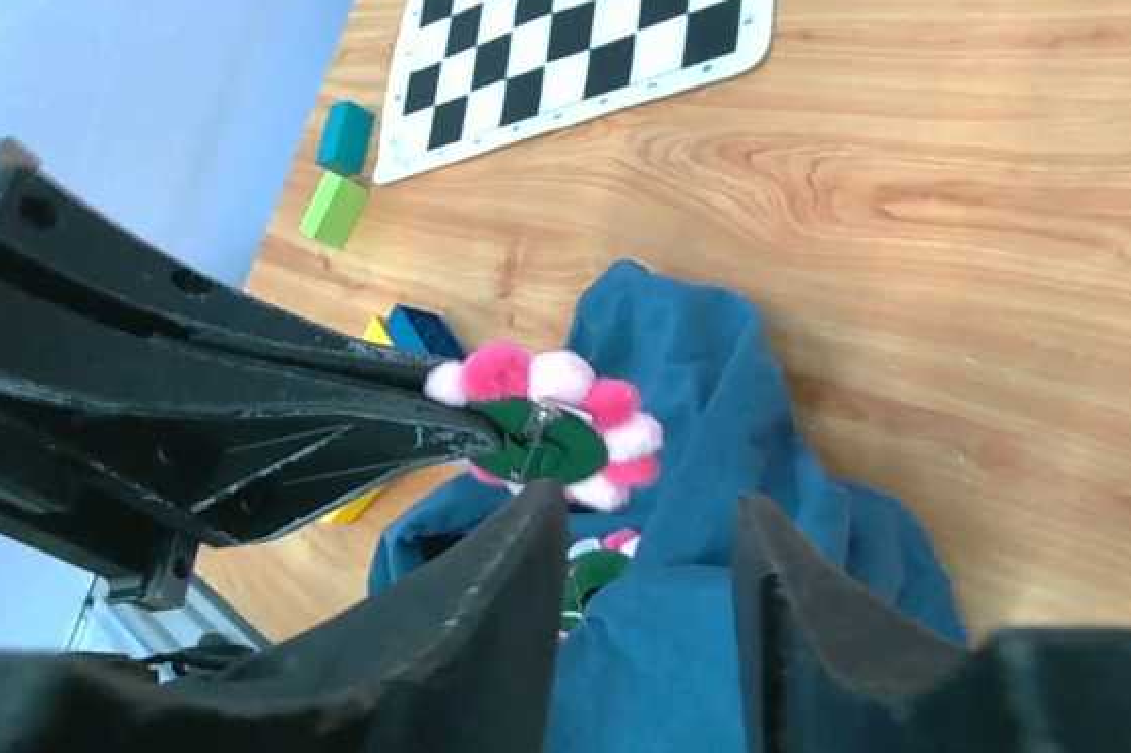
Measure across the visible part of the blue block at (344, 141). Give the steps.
True size ≈ 5.3 cm
Endpoints: (337, 172), (354, 105)
Size in the image = √((354 - 337)² + (172 - 105)²) = 69 px
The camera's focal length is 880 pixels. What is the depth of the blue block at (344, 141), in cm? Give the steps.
Distance from the camera = focal length × true size / size in the image = 880 × 5.3 / 69 = 67.6 cm
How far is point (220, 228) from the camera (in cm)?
75.4
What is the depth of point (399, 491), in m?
0.544
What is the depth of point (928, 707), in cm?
4.2
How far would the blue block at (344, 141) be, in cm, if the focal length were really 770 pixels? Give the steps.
Distance from the camera = focal length × true size / size in the image = 770 × 5.3 / 69 = 59.1 cm
